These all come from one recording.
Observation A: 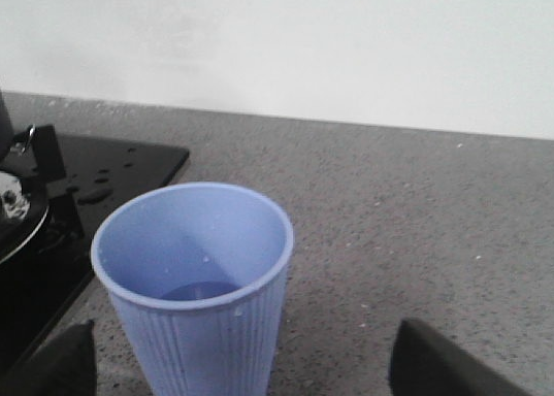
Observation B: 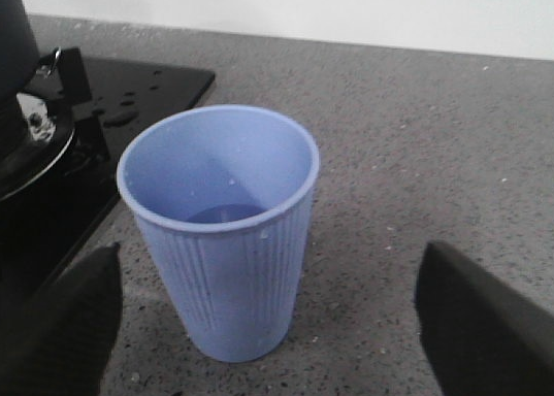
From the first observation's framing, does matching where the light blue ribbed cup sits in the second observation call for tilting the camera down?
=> Yes.
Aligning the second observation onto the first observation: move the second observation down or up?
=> Down.
